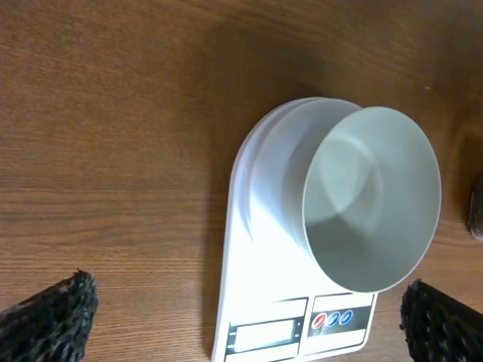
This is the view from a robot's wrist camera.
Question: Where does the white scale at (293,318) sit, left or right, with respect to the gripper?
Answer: right

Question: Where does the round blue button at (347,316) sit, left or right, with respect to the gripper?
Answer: right

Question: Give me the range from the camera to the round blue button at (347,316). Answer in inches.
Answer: 11.5 inches

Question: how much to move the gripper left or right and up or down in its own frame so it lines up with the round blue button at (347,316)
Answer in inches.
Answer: 3.3 inches right, 6.5 inches down

